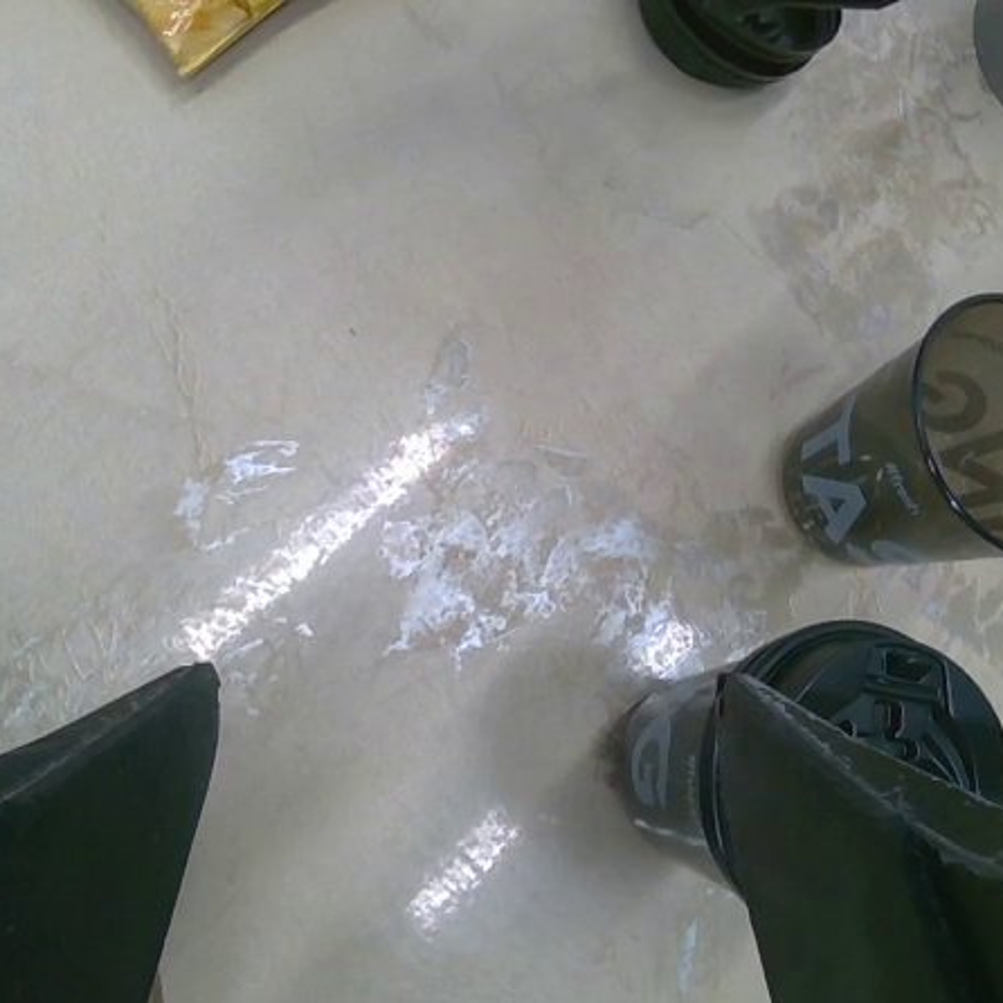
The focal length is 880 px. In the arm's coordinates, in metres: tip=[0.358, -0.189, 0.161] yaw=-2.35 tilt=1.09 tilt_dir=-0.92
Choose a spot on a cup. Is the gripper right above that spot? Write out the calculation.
Cup: pixel (983, 448)
Where the gripper would land: (362, 722)
Offset right in the image ≈ 0.228 m
Offset up in the image ≈ 0.103 m
Image right, in the arm's axes = (cos(yaw), sin(yaw)) = (cos(-2.35), sin(-2.35)) = (-0.703, -0.711)
Image up, in the arm's axes = (-sin(yaw), cos(yaw)) = (0.711, -0.703)
Move = offset right × image right + offset up × image up = 0.228 × (-0.703, -0.711) + 0.103 × (0.711, -0.703) = (-0.087, -0.235) m
New position = tip + move = (0.358, -0.189) + (-0.087, -0.235) = (0.271, -0.424) m
Length of the move = √((-0.087)² + (-0.235)²) = 0.251 m
Lined up (within 0.02 m)? 0.251 ≥ 0.02, so no
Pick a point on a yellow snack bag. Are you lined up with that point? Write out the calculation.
Yellow snack bag: pixel (194, 39)
Where the gripper would land: (362, 722)
Offset right in the image ≈ -0.069 m
Offset up in the image ≈ 0.227 m
Image right, in the arm's axes = (cos(yaw), sin(yaw)) = (cos(-2.35), sin(-2.35)) = (-0.703, -0.711)
Image up, in the arm's axes = (-sin(yaw), cos(yaw)) = (0.711, -0.703)
Move = offset right × image right + offset up × image up = -0.069 × (-0.703, -0.711) + 0.227 × (0.711, -0.703) = (0.210, -0.111) m
New position = tip + move = (0.358, -0.189) + (0.210, -0.111) = (0.568, -0.300) m
Length of the move = √(0.210² + (-0.111)²) = 0.238 m
Lined up (within 0.02 m)? 0.238 ≥ 0.02, so no
